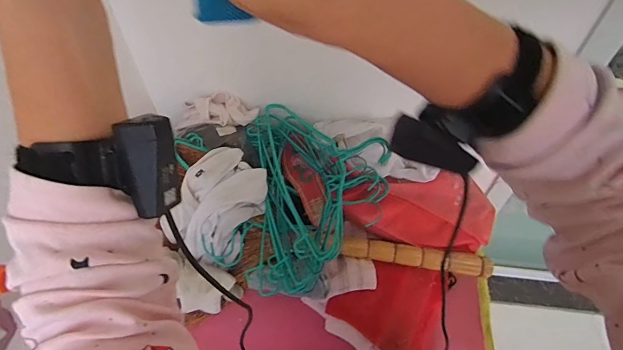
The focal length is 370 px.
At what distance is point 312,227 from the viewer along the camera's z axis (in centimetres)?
77.8

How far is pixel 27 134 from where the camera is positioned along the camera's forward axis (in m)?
0.240

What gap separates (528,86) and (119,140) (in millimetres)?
260

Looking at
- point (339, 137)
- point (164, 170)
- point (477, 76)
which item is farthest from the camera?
point (339, 137)

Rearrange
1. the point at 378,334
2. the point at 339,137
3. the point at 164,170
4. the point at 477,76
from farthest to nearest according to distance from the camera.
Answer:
the point at 339,137 > the point at 378,334 > the point at 164,170 > the point at 477,76

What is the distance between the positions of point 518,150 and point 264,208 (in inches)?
21.98

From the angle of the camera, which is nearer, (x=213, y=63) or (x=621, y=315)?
(x=621, y=315)

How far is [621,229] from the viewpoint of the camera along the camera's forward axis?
0.239 m

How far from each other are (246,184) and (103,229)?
49.4 centimetres

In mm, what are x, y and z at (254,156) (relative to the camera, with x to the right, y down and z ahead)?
(-127, -41, 830)

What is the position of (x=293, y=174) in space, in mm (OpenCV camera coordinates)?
(-41, -1, 844)

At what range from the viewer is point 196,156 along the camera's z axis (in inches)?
30.19

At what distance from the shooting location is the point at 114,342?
248 mm

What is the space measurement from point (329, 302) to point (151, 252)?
52.0 centimetres

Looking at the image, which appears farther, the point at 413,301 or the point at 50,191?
the point at 413,301

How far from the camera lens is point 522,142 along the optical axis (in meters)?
0.241

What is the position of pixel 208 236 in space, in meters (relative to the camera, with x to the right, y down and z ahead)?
(-0.202, 0.121, 0.729)

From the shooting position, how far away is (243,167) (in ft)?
2.487

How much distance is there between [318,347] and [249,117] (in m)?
0.518

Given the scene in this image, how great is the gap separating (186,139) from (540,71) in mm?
674

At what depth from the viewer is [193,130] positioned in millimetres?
816

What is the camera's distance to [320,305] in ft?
2.485
